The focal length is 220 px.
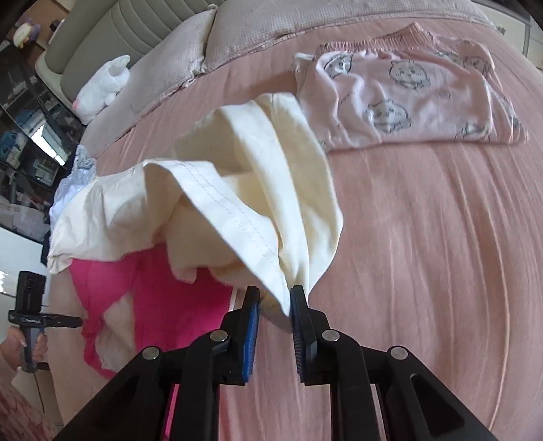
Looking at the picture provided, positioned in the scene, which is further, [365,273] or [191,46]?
[191,46]

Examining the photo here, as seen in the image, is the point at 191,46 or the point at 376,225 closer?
the point at 376,225

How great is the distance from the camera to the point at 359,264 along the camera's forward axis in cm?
14.9

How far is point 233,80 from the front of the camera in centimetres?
32.3

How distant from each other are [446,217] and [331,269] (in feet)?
0.325

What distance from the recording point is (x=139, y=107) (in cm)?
43.6

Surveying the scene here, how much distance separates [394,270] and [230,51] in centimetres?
45.2

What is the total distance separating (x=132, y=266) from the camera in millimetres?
234

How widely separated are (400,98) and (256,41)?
0.318m

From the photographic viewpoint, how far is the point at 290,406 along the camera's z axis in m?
0.129

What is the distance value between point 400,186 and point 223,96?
0.952 feet

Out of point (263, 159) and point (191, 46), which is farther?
point (191, 46)

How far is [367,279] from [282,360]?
0.290 feet

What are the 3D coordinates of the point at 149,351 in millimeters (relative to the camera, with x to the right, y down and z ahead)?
(-45, 47, 62)

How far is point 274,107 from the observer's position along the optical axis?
162mm

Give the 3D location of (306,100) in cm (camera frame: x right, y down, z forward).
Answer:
(3.5, -12.2, 20.3)

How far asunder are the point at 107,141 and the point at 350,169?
0.671 m

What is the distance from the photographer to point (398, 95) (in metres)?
0.160

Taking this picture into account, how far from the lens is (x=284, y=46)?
311mm

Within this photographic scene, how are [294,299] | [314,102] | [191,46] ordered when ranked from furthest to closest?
[191,46] > [314,102] > [294,299]

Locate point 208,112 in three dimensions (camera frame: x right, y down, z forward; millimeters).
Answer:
(-97, -167, 309)

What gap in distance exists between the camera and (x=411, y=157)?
0.154m

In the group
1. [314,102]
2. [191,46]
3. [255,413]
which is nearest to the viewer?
[255,413]
